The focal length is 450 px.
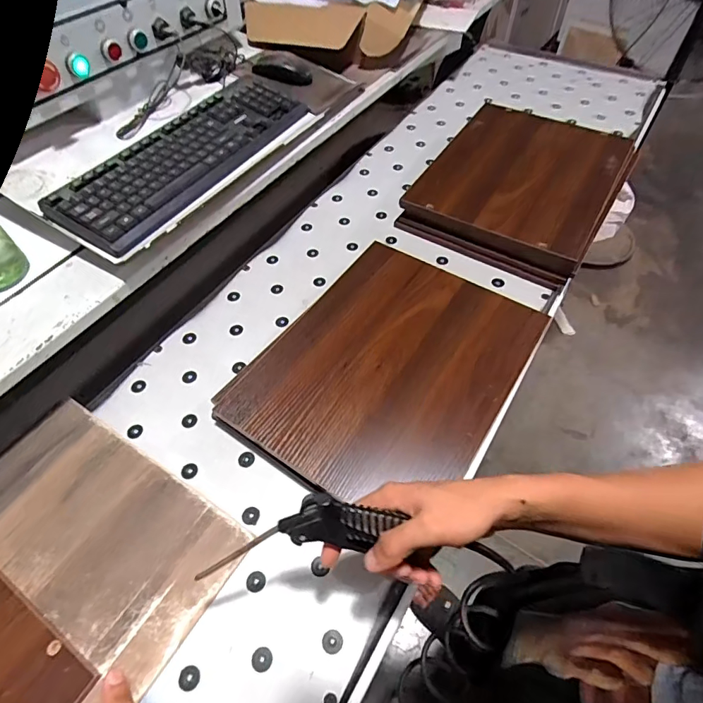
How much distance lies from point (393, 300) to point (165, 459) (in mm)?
379

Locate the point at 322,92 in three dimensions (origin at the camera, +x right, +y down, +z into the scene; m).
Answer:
(-0.055, -0.490, 0.844)

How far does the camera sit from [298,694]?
429 millimetres

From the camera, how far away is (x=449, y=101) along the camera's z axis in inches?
41.90

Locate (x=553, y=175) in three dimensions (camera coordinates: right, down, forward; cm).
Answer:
(36.8, -32.1, 81.4)

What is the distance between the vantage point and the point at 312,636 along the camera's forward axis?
0.454 meters

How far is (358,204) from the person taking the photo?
2.846 feet

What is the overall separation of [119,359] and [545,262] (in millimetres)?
909

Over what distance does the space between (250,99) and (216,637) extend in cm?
77.6

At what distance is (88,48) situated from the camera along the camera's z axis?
2.029ft

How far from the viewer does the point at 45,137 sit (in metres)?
0.634

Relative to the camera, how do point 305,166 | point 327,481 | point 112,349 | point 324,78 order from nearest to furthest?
point 327,481 < point 324,78 < point 112,349 < point 305,166

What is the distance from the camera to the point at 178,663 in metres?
0.440

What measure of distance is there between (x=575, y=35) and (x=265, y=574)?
231.6cm

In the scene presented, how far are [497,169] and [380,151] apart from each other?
0.265 metres

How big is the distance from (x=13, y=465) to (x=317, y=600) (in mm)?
408

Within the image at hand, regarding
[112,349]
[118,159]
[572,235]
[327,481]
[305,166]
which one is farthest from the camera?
[305,166]

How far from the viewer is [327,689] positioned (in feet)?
1.412

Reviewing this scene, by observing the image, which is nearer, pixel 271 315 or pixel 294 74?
pixel 271 315

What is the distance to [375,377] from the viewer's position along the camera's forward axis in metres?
0.596

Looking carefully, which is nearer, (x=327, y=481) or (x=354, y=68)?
(x=327, y=481)

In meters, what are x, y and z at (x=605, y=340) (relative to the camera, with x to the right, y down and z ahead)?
(1.057, -0.045, 1.857)

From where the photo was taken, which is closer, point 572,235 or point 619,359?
point 572,235
